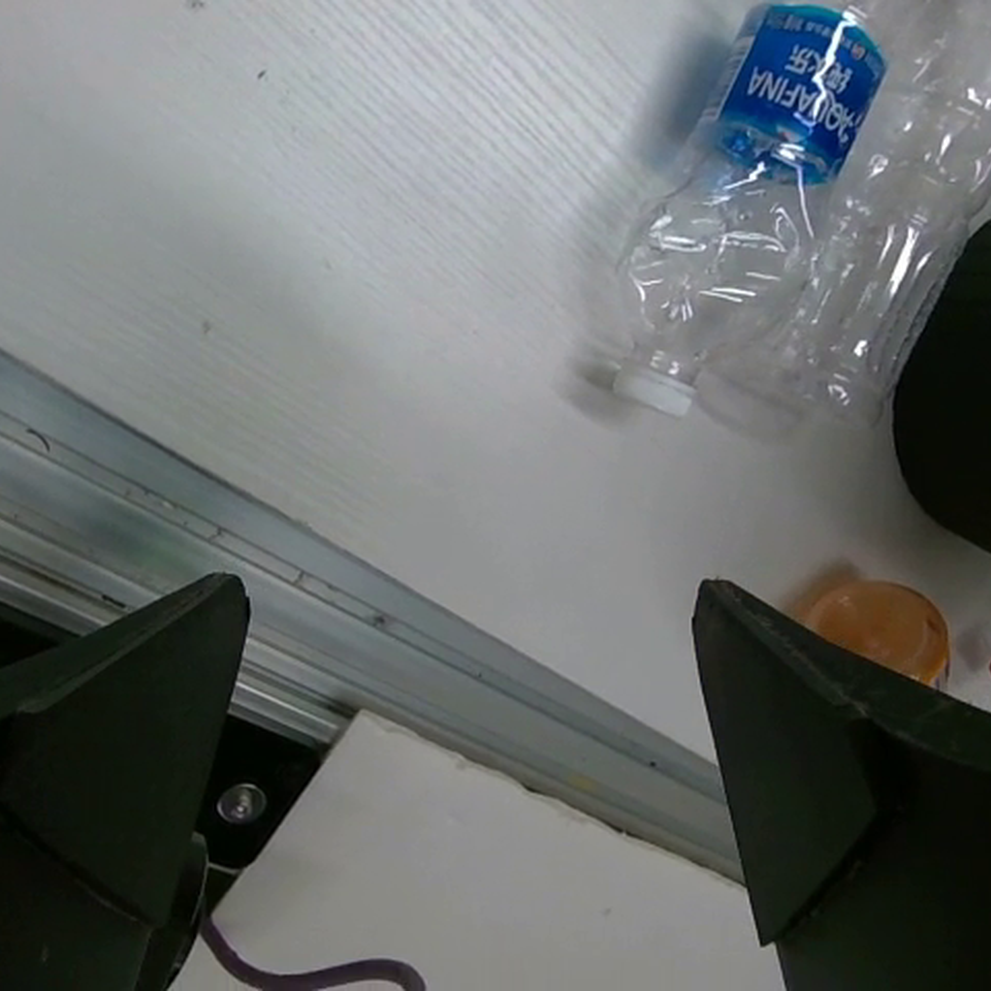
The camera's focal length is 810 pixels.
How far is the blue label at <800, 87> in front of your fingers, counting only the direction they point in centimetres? 20.1 cm
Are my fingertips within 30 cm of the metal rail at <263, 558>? Yes
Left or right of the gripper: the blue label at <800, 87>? Right
